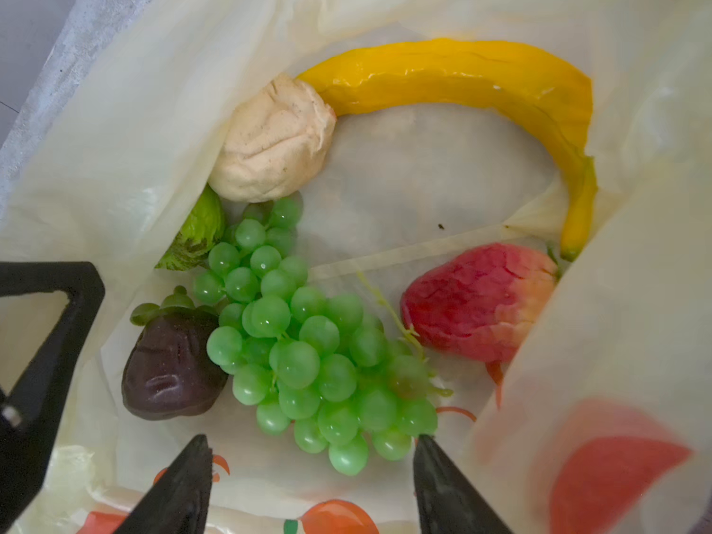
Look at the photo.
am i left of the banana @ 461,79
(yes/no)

Yes.

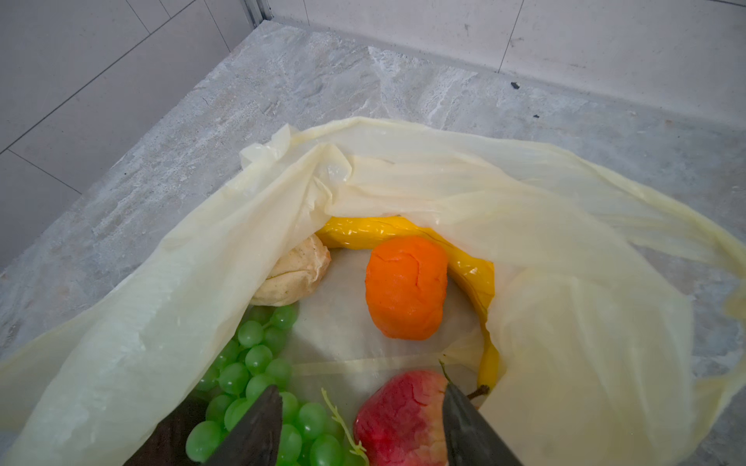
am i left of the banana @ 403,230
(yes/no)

Yes.

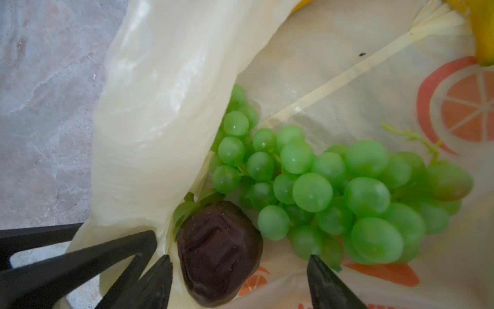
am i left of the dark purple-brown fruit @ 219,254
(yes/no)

No.

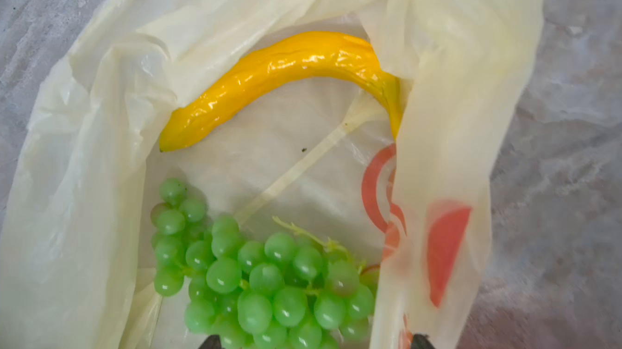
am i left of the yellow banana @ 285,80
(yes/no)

No.

